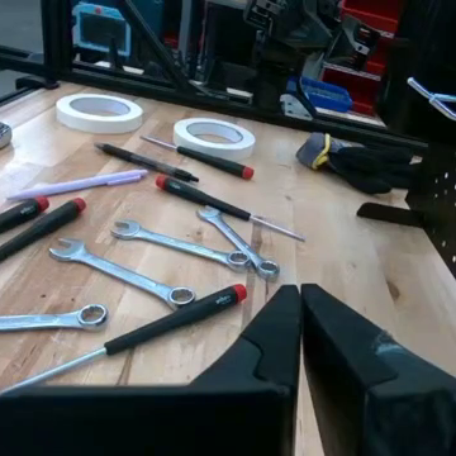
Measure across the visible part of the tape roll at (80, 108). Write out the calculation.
Actual span ≈ 10.8 cm
Edges: (57, 109), (141, 118)
Span in pixels = √((141 − 57)² + (118 − 109)²) = 84 px
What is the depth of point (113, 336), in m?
0.271
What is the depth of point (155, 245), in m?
0.361
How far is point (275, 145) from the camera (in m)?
0.632
